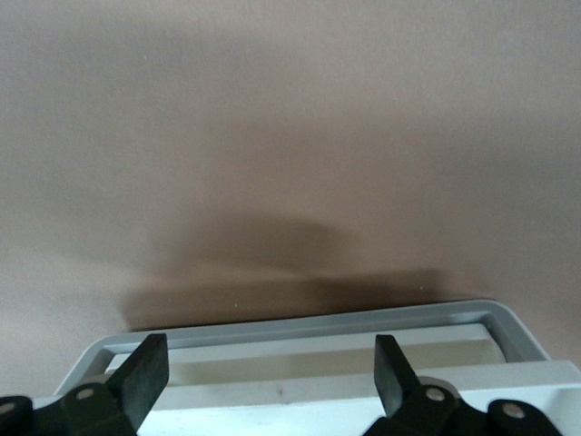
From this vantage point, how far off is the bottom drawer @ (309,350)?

Maybe 221 mm.

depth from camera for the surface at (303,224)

About 211 mm from the camera.

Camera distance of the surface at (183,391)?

It's about 173 mm away.

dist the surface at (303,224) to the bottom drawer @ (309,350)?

About 80 mm, straight-line.

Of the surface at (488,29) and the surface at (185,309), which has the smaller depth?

Should be the surface at (488,29).

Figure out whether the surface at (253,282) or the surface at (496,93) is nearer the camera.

The surface at (496,93) is nearer.

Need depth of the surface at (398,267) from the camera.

Roughly 222 mm from the viewpoint.

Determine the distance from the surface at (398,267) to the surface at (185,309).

Approximately 149 mm.

